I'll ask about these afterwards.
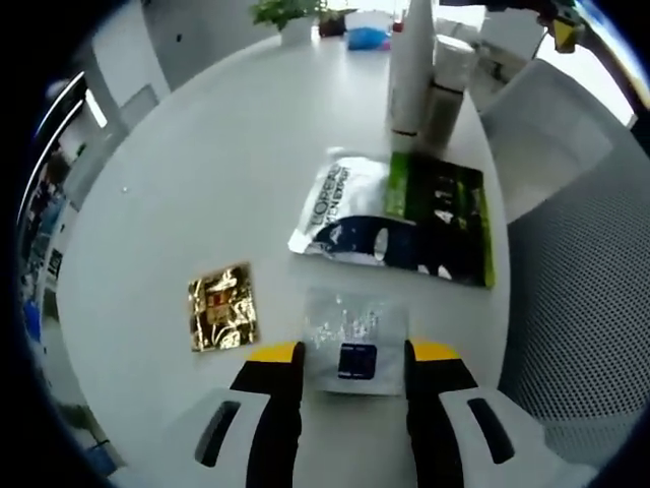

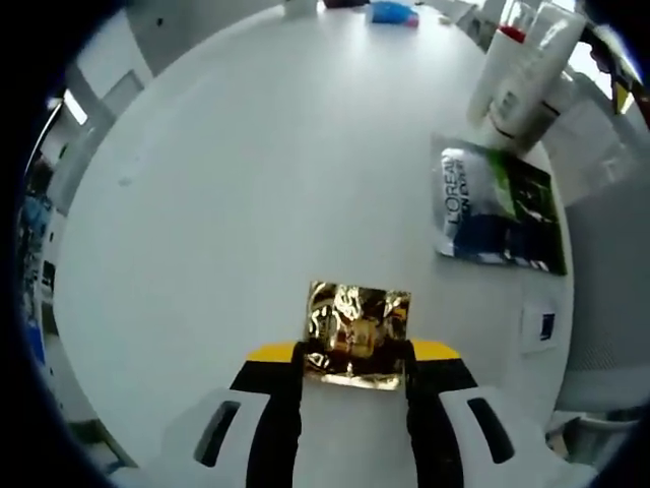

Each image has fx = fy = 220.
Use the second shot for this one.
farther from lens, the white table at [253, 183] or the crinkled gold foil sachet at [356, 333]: The white table.
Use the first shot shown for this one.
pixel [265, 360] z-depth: 8.3 cm.
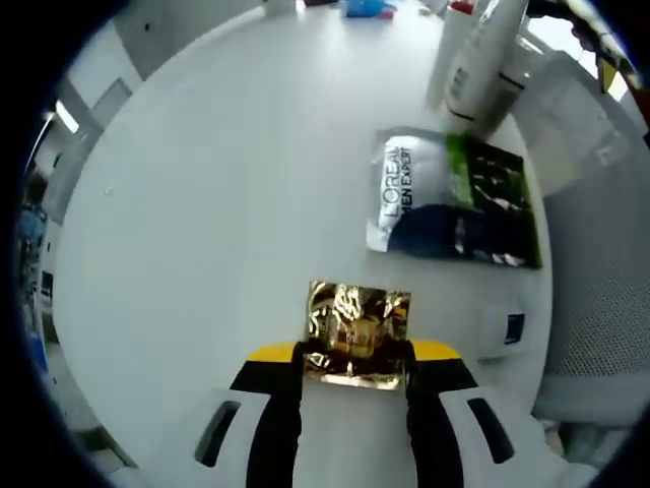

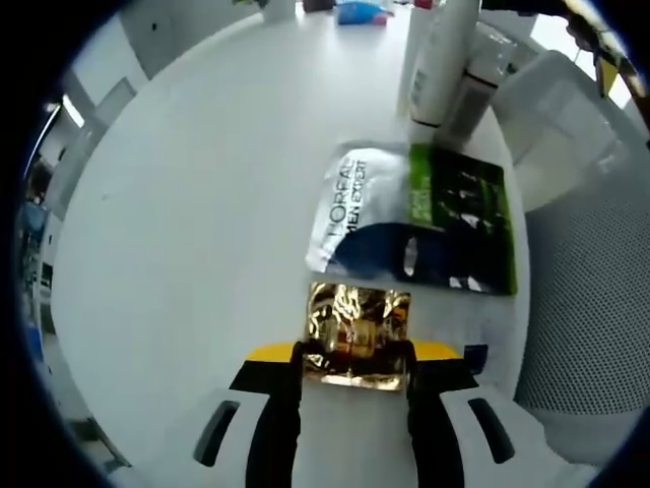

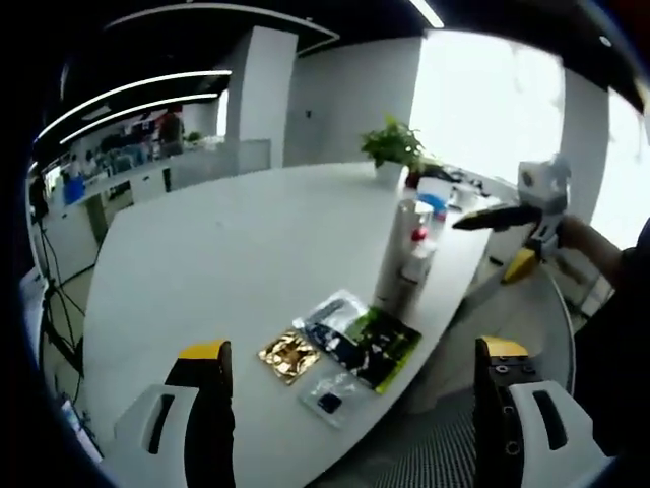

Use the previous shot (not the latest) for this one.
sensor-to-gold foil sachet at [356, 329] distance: 12.5 cm.
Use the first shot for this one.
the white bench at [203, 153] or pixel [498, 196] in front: Pixel [498, 196].
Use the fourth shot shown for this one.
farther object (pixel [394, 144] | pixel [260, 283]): Pixel [394, 144].
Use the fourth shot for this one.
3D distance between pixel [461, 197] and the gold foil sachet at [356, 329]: 12.5 cm.
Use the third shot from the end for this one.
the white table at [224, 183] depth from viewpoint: 15.6 cm.
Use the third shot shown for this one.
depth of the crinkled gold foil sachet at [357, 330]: 12.4 cm.
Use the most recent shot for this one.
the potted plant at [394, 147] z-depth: 97.4 cm.
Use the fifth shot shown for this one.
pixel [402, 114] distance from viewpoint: 213.4 cm.
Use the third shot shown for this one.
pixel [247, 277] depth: 13.5 cm.
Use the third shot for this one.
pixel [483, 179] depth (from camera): 14.8 cm.
